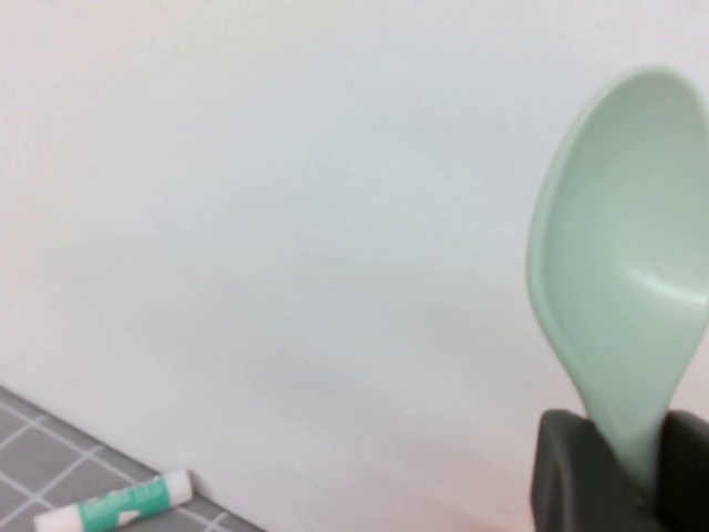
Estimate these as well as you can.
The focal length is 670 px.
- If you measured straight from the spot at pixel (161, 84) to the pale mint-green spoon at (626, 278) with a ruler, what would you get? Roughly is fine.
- 24 cm
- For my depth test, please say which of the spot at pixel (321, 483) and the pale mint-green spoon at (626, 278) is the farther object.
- The spot at pixel (321, 483)
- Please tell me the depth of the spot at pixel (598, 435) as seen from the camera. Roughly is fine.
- 10 cm
